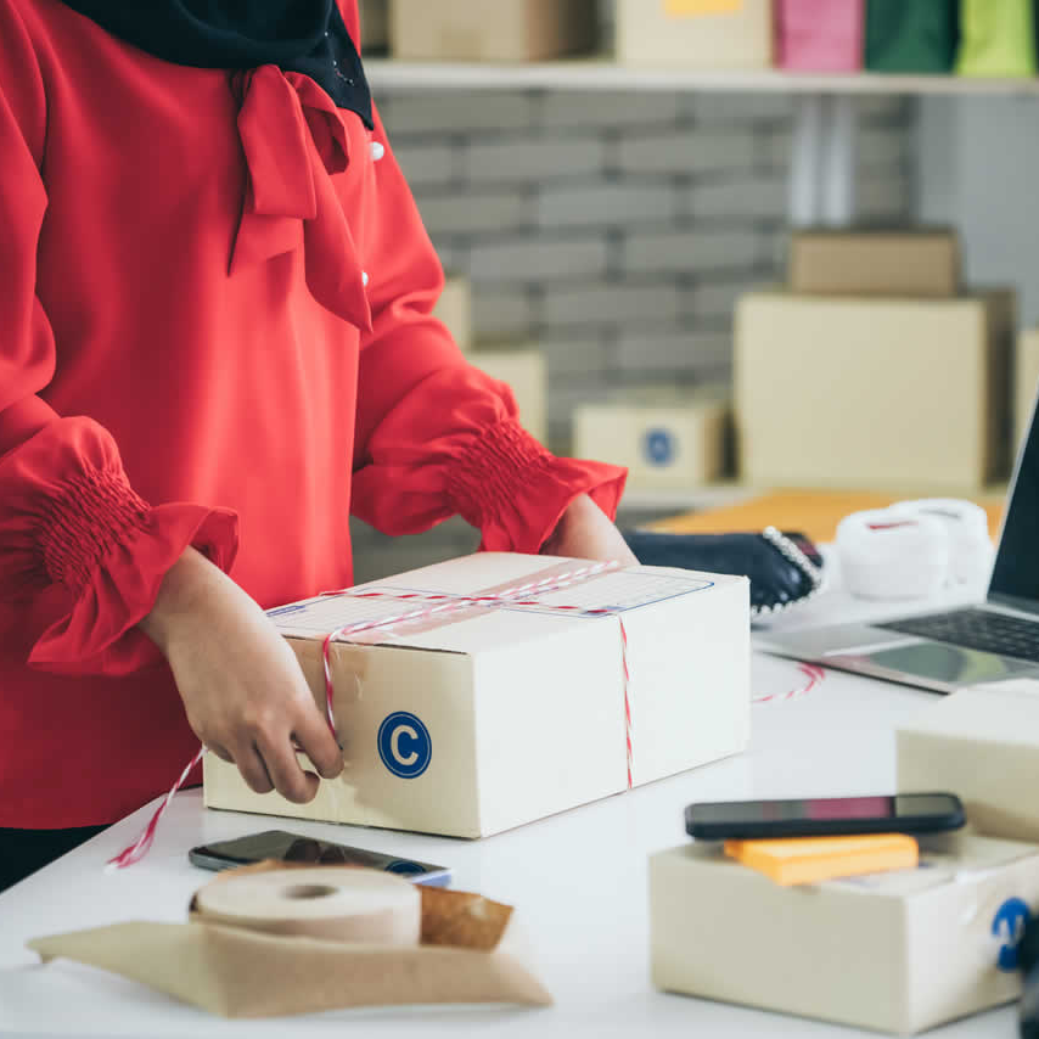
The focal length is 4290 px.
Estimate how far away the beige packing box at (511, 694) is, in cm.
251.6
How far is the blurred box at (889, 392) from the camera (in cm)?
569.5
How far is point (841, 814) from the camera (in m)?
2.238
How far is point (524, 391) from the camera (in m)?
6.038
